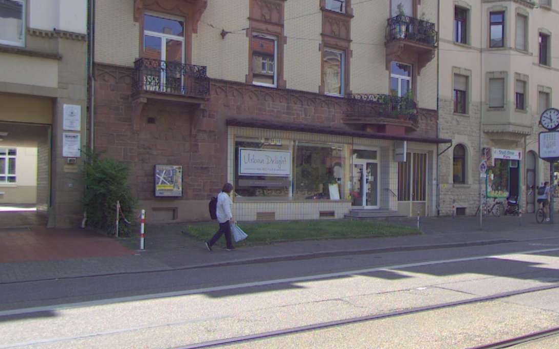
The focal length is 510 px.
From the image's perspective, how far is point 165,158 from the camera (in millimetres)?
17639

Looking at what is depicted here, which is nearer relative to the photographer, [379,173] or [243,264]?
[243,264]

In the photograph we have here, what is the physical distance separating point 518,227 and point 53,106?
56.0ft

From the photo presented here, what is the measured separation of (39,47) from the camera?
1559 cm

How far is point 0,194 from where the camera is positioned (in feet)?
116

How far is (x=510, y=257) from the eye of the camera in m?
10.9

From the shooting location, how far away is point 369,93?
22.7 meters

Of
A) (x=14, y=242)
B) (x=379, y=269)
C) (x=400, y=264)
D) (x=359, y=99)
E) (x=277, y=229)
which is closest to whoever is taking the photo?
(x=379, y=269)

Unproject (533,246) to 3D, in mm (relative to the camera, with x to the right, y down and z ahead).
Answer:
(6731, 1832, 13203)

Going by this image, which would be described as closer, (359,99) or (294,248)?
(294,248)

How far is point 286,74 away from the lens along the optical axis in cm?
2038

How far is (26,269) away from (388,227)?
411 inches

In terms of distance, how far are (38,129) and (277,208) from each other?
9527mm

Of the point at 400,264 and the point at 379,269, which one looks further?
the point at 400,264

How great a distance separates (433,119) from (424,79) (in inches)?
75.4

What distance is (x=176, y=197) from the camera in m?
17.8

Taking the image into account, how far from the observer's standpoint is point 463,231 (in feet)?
55.8

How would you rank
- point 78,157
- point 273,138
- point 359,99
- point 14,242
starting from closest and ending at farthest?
point 14,242, point 78,157, point 273,138, point 359,99

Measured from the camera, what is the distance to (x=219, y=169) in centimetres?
1871

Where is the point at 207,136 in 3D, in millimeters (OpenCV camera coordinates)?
(-2592, -1329, 18481)

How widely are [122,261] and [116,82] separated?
28.1 feet

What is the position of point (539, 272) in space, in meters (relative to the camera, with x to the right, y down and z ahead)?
(4.56, 1.66, 8.75)

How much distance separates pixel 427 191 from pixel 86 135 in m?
16.1
